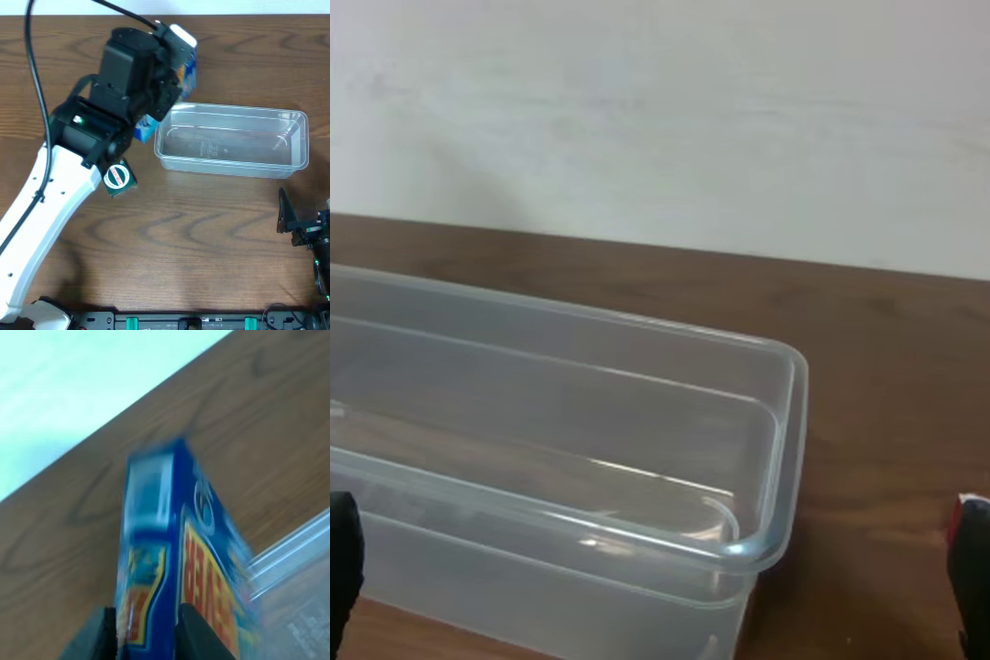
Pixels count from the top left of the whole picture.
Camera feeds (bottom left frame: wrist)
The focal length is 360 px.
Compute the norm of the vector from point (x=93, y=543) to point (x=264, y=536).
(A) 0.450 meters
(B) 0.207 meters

B

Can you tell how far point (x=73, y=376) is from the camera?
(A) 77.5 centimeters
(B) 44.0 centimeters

B

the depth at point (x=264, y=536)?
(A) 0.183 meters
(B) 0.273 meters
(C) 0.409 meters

C

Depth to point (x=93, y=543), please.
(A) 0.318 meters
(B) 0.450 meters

B

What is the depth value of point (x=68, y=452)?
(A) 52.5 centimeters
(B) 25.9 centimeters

A

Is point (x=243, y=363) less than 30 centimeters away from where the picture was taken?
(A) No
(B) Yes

A

